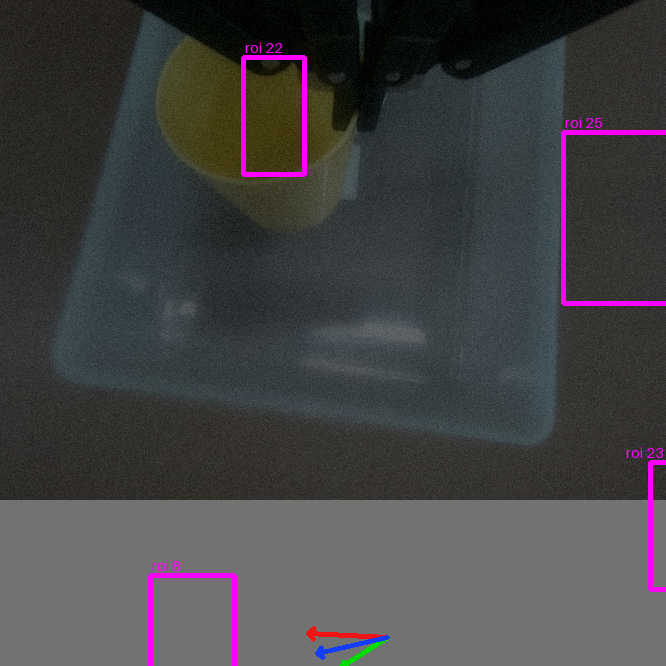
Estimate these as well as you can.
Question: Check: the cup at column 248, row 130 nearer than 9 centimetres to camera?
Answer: No.

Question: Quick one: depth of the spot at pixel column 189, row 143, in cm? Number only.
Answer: 17.3

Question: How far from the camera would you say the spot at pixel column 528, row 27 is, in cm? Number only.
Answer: 9.4

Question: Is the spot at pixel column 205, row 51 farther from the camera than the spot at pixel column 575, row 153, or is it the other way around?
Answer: spot at pixel column 575, row 153

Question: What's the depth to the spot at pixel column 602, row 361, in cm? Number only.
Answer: 30.6

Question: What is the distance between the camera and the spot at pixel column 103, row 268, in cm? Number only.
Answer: 21.3

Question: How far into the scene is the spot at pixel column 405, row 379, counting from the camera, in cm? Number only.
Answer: 29.5

